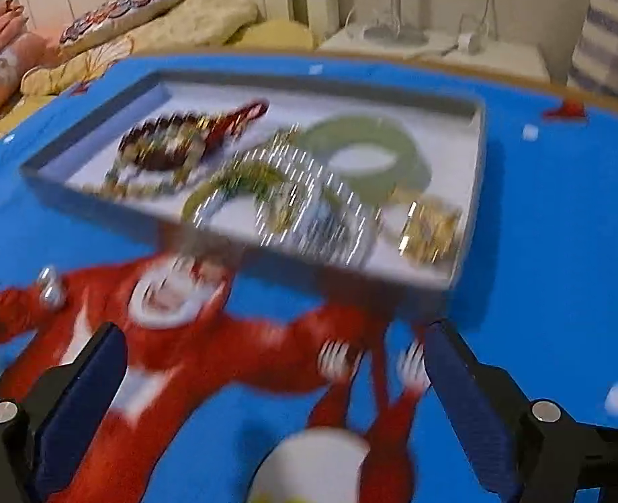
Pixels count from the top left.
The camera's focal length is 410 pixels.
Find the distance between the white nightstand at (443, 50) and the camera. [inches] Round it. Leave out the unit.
31
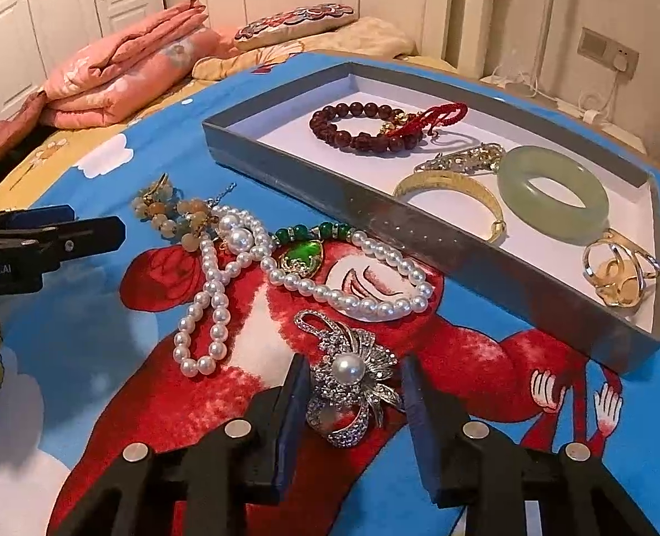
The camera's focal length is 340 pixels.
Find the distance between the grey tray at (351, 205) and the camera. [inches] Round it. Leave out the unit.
7
